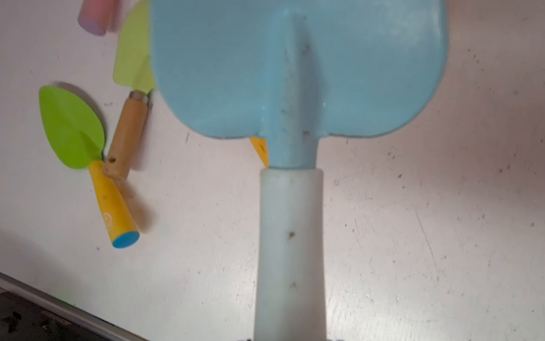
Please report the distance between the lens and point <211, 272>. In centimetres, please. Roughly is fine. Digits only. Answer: 30
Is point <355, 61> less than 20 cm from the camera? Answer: Yes
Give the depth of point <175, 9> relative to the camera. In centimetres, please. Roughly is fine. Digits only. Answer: 8
